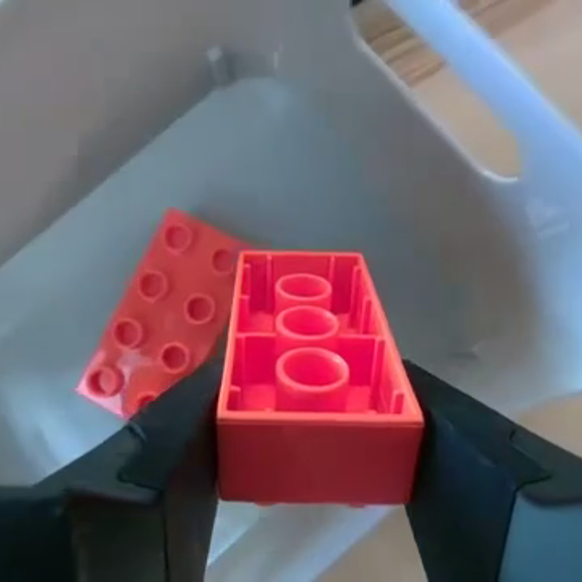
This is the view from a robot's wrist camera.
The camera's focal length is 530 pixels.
The gripper's vertical error to the red block @ (x=316, y=380), expressed in its own frame, is 0.8 cm up.
For alignment with the white tray @ (x=550, y=212), the direction of travel is right.
The z-distance from the camera to the white tray @ (x=550, y=212) is 11.6 cm.
